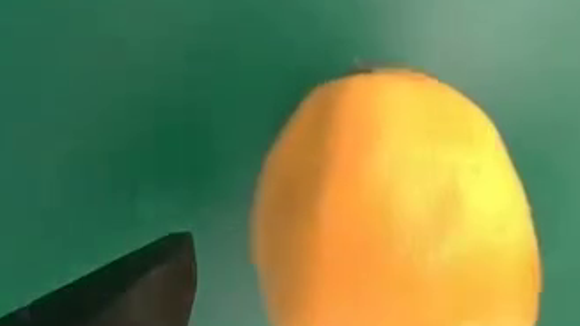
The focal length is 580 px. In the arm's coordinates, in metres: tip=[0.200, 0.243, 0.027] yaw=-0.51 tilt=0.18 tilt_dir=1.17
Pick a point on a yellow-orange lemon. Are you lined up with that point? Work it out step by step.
Yellow-orange lemon: pixel (396, 256)
Going straight down, the gripper lands at: (411, 258)
Offset right in the picture: about -0.004 m
Offset up in the picture: about 0.007 m
Picture right, in the arm's axes = (cos(yaw), sin(yaw)) = (cos(-0.51), sin(-0.51)) = (0.873, -0.488)
Picture up, in the arm's axes = (-sin(yaw), cos(yaw)) = (0.488, 0.873)
Move = offset right * picture right + offset up * picture up = -0.004 * (0.873, -0.488) + 0.007 * (0.488, 0.873) = (0.000, 0.008) m
New position = tip + move = (0.200, 0.243) + (0.000, 0.008) = (0.200, 0.251) m
Distance to move = sqrt(0.000^2 + 0.008^2) = 0.008 m
Lined up (within 0.02 m)? 0.008 < 0.02, so yes
